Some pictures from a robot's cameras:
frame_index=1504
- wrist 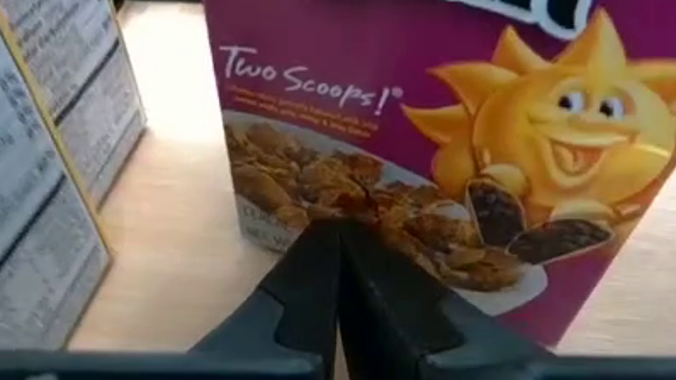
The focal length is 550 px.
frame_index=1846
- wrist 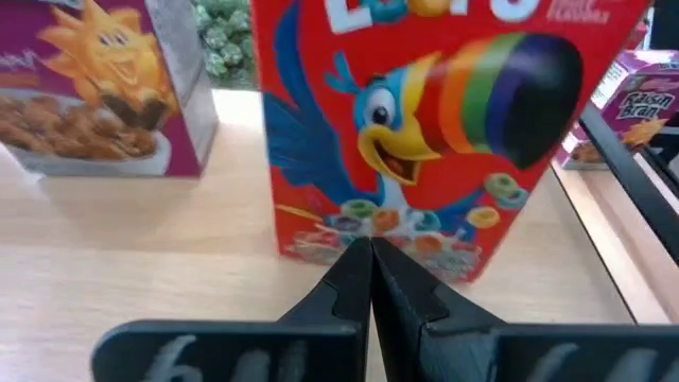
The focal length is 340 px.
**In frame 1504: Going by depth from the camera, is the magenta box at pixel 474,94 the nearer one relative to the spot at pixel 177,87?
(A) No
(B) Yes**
B

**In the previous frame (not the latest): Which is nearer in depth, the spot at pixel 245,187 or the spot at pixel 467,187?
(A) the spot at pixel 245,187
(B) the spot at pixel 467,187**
B

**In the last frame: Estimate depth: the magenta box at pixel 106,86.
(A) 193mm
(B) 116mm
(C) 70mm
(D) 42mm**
B

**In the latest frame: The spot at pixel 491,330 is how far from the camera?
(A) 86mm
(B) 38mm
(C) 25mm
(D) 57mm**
B

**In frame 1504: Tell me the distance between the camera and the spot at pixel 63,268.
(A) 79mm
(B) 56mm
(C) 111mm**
C

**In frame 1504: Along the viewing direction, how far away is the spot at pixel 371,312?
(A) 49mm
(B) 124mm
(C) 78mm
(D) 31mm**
C

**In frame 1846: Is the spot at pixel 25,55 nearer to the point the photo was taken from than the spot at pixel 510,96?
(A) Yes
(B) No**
B

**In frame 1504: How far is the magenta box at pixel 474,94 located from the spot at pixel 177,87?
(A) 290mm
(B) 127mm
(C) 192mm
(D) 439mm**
B

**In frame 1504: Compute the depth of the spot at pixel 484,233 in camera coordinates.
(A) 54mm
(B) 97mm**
B

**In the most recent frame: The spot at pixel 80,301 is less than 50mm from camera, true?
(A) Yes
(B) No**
B

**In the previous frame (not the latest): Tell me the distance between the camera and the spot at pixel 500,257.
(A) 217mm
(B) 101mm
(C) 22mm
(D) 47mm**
B

